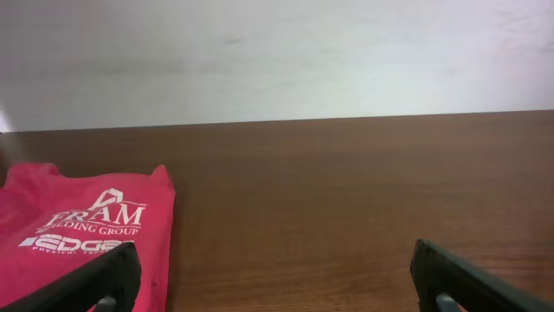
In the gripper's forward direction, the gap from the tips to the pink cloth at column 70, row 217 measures 169 mm.
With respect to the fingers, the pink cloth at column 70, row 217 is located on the left.
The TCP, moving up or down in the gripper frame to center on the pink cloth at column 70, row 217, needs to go 118 mm down.
